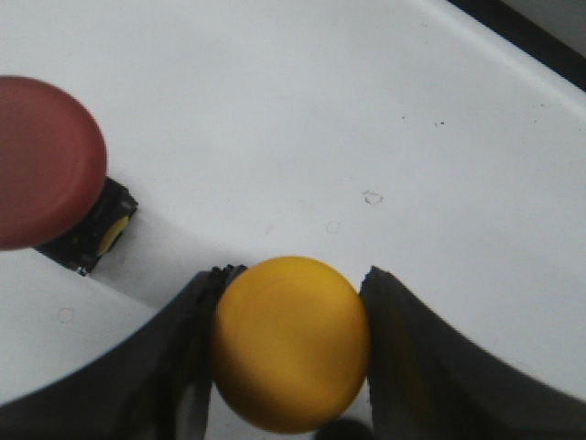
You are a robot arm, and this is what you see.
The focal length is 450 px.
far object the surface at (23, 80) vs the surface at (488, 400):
the surface at (23, 80)
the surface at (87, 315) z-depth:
16 centimetres
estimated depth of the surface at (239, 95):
19 centimetres
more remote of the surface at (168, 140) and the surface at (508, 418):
the surface at (168, 140)
